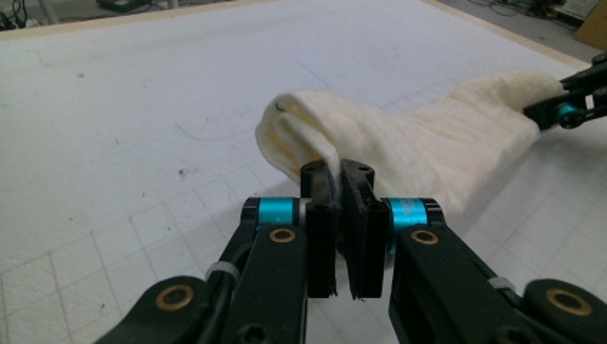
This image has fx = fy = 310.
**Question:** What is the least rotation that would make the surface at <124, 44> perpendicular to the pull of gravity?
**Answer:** 0°

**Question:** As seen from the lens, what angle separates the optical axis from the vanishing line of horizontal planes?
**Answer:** 46°

